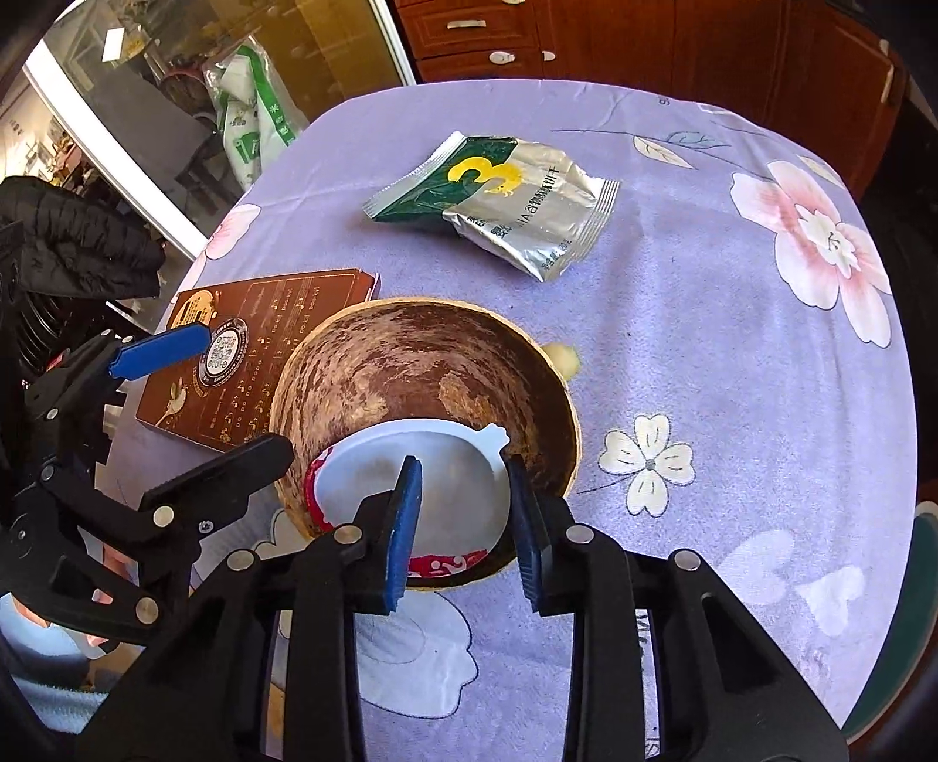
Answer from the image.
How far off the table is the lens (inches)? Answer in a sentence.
It's 5.4 in up.

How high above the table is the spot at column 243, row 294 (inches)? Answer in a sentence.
It's 0.9 in up.

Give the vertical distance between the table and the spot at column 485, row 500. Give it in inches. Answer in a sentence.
Its height is 0.7 in.

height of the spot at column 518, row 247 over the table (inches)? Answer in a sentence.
Its height is 0.6 in.

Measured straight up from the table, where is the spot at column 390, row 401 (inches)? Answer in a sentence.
It's 0.7 in up.

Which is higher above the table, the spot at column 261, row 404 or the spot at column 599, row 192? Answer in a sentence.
It's the spot at column 261, row 404.

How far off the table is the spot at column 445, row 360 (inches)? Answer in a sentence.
Its height is 0.9 in.

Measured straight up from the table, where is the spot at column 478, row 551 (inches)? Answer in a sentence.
It's 0.7 in up.

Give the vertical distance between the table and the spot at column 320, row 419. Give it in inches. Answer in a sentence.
It's 1.2 in up.

